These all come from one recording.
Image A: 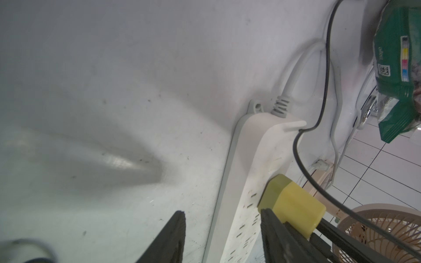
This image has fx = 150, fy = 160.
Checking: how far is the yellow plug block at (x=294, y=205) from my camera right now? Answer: Somewhere near 0.136 metres.
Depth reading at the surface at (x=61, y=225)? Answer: I'd estimate 0.073 metres.
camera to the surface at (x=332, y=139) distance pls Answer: It's 0.373 metres away.
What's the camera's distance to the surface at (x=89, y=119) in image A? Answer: Estimated at 0.062 metres.
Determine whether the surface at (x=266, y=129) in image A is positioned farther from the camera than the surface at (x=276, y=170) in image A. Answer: Nope.
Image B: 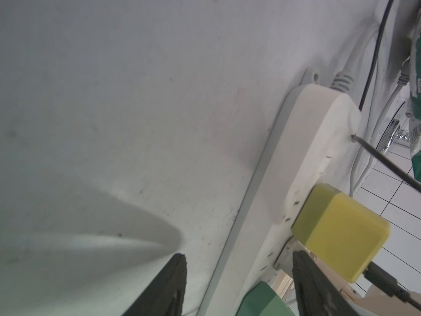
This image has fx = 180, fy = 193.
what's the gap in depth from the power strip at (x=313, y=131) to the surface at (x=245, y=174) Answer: It's 0.022 metres farther away.
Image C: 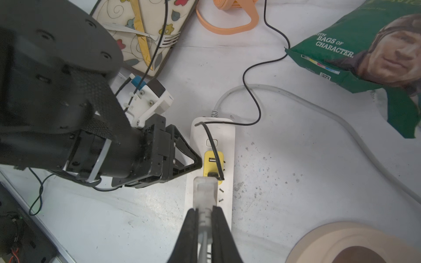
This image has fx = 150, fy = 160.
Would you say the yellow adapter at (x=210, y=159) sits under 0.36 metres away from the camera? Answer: Yep.
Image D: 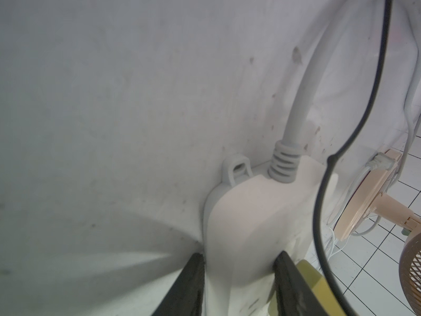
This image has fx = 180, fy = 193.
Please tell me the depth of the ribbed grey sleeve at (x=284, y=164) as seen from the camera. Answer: That's 0.072 metres.
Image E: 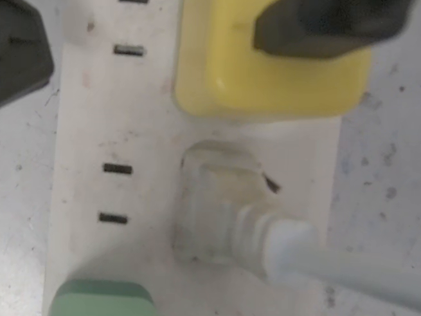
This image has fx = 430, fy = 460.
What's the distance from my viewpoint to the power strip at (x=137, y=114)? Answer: Its depth is about 0.133 metres.
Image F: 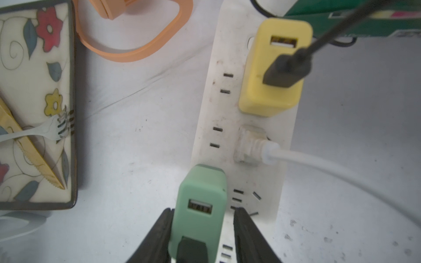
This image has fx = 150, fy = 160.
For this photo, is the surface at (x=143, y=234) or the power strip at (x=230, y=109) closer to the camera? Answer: The closer one is the power strip at (x=230, y=109).
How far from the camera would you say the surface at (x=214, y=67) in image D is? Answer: Close to 0.052 metres.
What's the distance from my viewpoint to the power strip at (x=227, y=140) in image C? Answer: Around 0.258 metres.
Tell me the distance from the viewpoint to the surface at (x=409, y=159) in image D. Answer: Roughly 0.457 metres.
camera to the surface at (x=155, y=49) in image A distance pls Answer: About 0.065 metres from the camera.
